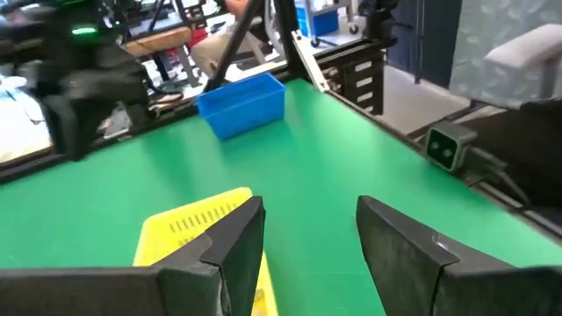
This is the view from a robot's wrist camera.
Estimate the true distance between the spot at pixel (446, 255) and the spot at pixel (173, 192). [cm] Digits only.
40.9
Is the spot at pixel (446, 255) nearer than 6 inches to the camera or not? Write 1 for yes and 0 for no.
1
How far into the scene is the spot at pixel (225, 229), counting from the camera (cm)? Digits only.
7.7
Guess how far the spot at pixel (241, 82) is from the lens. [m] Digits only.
0.566
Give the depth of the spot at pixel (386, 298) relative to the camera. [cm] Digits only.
8.3
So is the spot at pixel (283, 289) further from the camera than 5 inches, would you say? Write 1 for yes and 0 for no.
1
